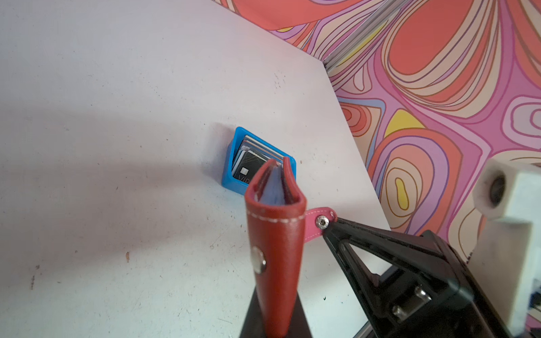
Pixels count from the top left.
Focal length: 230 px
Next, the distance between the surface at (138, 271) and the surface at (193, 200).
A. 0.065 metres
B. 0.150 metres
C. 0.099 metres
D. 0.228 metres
C
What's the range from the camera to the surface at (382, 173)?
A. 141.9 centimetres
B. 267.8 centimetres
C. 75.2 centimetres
C
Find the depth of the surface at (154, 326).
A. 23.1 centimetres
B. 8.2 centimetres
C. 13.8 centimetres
A
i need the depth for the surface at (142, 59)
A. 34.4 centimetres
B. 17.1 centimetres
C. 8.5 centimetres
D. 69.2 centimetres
A
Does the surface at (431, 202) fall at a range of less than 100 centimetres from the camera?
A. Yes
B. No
A
